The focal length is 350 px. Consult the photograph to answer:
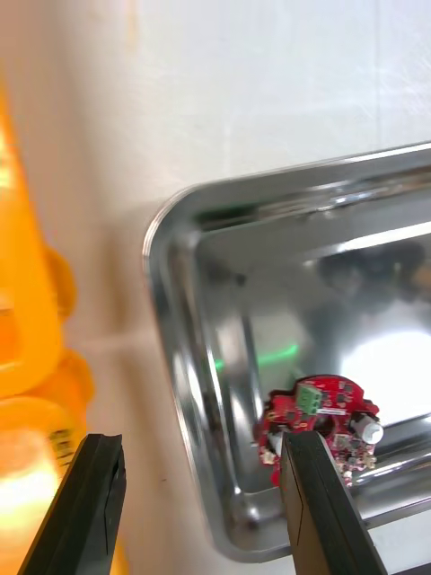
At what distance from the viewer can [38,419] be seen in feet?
0.496

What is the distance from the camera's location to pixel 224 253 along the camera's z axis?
215 mm

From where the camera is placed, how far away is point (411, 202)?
0.742ft

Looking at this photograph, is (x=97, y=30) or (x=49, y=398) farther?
(x=97, y=30)

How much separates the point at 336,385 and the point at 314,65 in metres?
0.205

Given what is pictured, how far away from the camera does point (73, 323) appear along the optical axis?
0.700 feet

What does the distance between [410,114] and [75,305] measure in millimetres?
233

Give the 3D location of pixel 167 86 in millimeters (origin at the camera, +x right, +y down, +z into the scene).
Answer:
(-21, -103, 188)

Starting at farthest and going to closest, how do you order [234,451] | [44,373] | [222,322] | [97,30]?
[234,451] → [222,322] → [97,30] → [44,373]

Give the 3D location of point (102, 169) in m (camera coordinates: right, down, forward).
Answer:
(-0.057, -0.060, 0.194)

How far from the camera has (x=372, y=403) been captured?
259 millimetres

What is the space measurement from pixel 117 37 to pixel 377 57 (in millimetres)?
146

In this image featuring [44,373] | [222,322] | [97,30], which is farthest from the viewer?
[222,322]

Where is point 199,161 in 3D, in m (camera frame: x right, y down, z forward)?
(-0.004, -0.067, 0.201)

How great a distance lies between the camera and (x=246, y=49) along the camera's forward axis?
189mm

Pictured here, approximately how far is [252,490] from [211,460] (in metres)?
0.060

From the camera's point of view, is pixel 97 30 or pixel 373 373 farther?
pixel 373 373

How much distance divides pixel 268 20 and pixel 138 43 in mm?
71

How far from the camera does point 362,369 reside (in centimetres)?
25.4

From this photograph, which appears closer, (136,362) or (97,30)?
(97,30)

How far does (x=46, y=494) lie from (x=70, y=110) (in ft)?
0.623

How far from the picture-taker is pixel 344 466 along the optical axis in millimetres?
259

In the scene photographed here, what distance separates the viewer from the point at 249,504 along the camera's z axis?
10.42 inches
